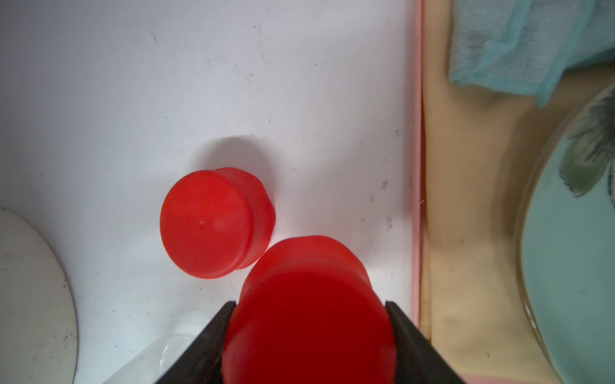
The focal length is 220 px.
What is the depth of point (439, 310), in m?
0.124
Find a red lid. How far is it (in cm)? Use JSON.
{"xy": [309, 319], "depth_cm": 7.0}
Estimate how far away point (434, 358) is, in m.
0.063
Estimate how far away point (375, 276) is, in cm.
14.6
